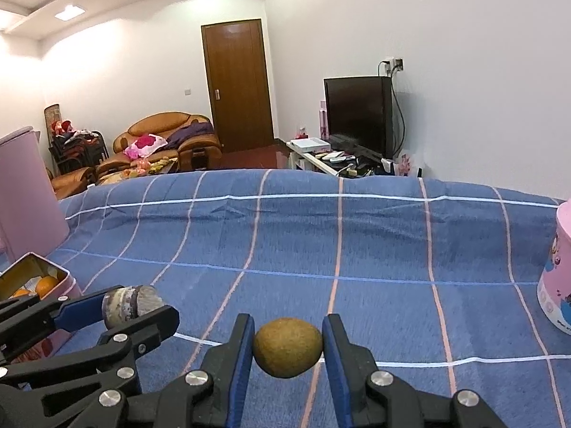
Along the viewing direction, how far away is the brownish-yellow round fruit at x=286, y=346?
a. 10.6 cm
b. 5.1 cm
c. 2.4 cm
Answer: a
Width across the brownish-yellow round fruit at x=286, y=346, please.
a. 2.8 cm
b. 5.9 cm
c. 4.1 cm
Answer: a
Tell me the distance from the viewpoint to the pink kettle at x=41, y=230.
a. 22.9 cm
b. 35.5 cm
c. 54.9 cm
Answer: b
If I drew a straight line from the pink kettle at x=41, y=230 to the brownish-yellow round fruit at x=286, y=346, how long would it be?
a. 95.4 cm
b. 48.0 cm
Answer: b
